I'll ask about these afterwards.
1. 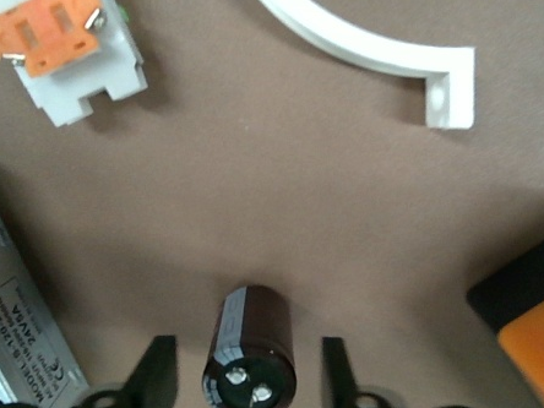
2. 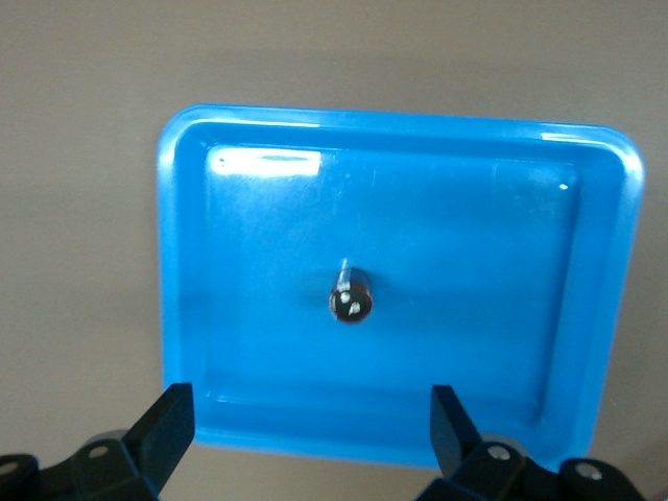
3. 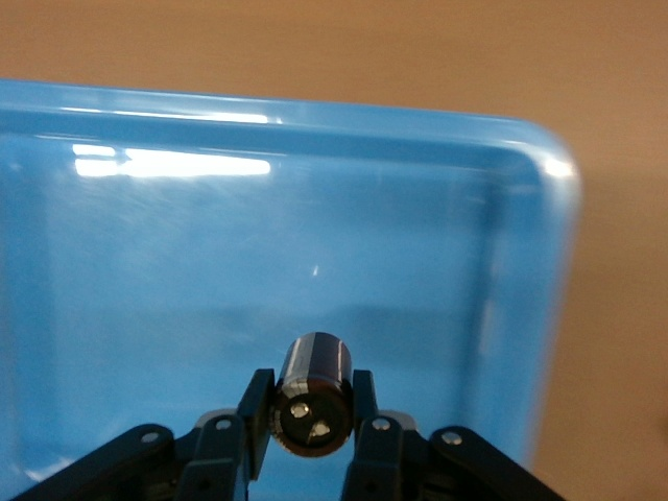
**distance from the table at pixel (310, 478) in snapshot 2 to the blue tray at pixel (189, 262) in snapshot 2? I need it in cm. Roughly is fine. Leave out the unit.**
22

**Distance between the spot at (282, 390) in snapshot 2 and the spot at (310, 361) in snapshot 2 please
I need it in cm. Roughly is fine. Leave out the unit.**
4

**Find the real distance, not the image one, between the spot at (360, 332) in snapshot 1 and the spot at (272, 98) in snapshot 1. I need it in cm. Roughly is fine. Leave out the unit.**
10

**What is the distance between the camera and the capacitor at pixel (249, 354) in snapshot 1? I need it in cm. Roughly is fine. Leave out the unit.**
14

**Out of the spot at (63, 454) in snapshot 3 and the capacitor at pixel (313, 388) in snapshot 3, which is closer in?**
capacitor at pixel (313, 388) in snapshot 3

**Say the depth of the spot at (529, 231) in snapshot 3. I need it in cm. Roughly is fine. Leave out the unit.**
21

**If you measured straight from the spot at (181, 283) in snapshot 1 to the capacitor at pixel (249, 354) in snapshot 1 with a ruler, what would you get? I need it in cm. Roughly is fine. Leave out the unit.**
5

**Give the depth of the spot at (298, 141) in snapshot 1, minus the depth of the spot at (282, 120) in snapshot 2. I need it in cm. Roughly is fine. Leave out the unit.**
-10

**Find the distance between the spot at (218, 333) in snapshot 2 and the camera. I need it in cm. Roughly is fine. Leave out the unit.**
34

